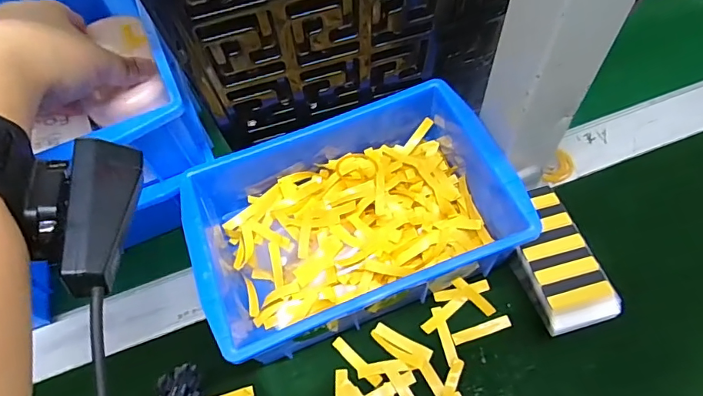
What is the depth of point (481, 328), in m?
0.29
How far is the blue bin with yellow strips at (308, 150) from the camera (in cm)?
30.8
